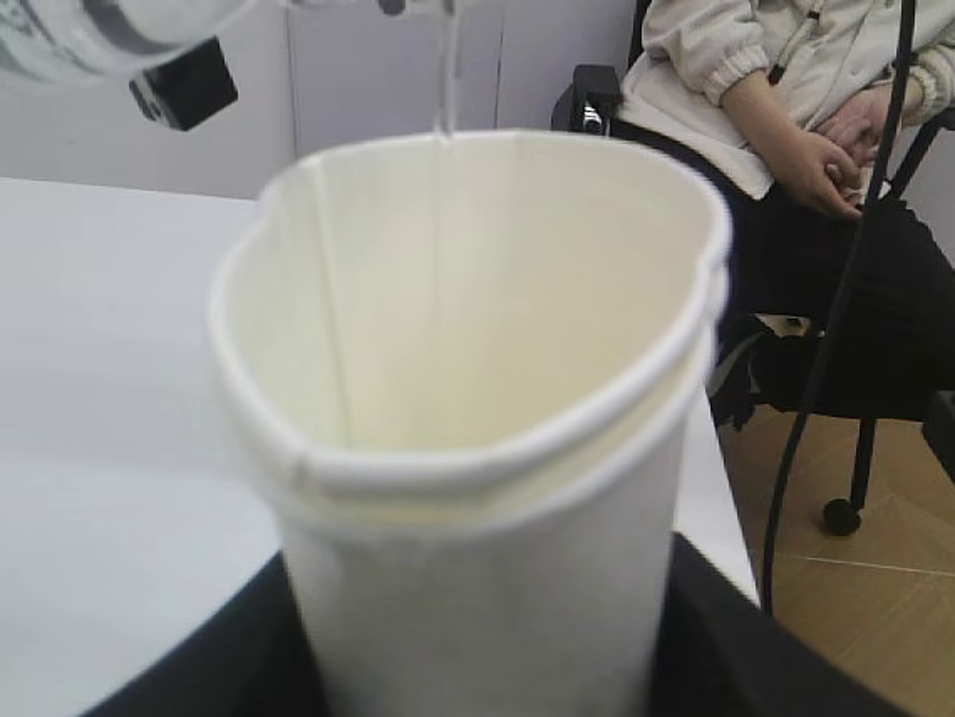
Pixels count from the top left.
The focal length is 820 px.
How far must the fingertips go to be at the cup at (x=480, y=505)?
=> 5.3 cm in a straight line.
